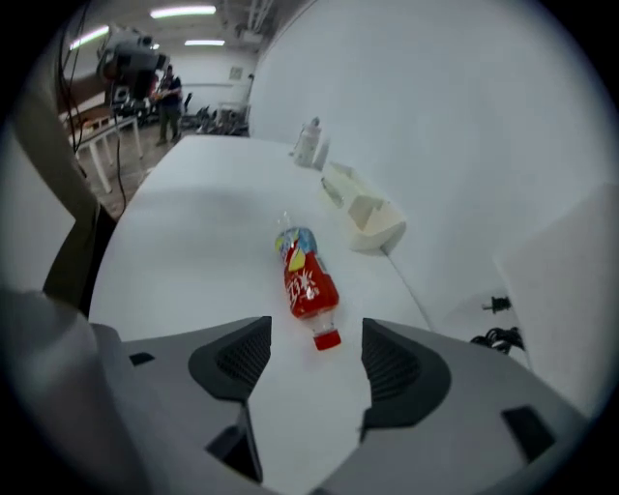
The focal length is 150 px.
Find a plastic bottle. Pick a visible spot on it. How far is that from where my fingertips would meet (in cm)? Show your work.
Where the fingertips would meet: pixel (303, 317), depth ≈ 10.7 cm
Plastic bottle: pixel (310, 287), depth ≈ 17.0 cm
Forward = object depth - fingertip depth = 17.0 - 10.7 = 6.3 cm
Right of the fingertips ≈ 0.5 cm
Down from the fingertips ≈ -0.7 cm
Distance = √(forward² + right² + down²) = √(6.3² + 0.5² + (-0.7)²) = 6.4 cm
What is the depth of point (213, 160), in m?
0.396
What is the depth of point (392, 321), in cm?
23.2
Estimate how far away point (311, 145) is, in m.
0.509
